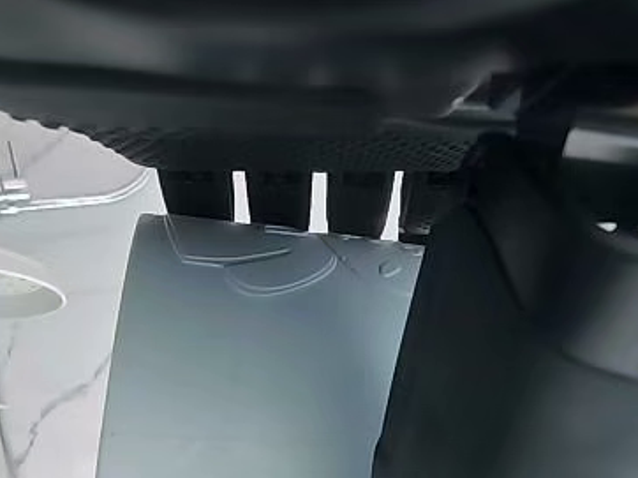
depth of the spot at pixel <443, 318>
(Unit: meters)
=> 0.071
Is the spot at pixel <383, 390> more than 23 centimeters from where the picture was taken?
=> no
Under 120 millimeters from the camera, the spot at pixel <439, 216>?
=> yes
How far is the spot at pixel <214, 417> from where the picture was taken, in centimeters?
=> 9.6
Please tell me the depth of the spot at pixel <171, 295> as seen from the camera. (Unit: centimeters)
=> 10.4
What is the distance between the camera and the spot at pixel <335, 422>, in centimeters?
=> 9.7
